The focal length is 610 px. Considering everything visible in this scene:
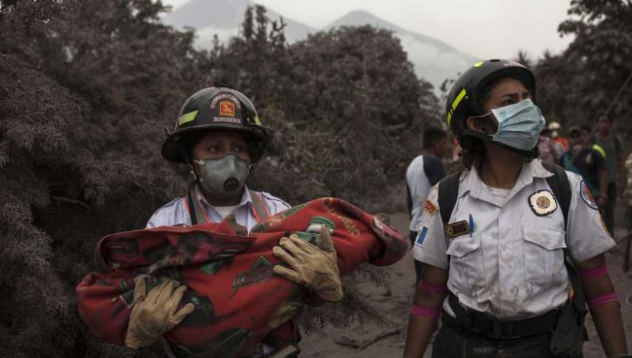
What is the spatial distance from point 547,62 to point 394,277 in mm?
20529

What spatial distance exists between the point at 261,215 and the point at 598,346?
15.6ft

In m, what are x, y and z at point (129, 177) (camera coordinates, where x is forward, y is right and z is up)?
(3.60, -1.09, 0.01)

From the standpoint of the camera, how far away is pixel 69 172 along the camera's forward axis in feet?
12.4

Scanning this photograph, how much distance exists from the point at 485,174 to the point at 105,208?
2.49 metres

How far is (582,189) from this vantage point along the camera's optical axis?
235 cm

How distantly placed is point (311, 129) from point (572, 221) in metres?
8.37

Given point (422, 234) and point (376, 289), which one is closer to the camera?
point (422, 234)

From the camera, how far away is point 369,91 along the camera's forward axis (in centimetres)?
1233

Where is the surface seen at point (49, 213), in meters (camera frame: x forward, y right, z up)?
(3.77, -1.64, -0.21)

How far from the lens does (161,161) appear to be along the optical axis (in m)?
3.87

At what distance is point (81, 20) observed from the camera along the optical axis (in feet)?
31.7

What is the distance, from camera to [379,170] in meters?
11.4

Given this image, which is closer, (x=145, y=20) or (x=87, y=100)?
(x=87, y=100)

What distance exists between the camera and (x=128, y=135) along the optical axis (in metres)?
4.10

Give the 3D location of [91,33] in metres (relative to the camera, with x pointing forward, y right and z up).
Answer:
(9.26, -3.38, 2.19)

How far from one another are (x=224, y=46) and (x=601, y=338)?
12.5 metres

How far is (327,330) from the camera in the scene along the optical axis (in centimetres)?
681

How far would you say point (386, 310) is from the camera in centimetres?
732

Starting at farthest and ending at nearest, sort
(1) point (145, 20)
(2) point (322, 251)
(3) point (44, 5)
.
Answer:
1. (1) point (145, 20)
2. (3) point (44, 5)
3. (2) point (322, 251)

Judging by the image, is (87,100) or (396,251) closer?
(396,251)

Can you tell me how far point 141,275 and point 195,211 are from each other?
38 centimetres

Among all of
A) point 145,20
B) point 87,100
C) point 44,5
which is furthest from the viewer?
point 145,20
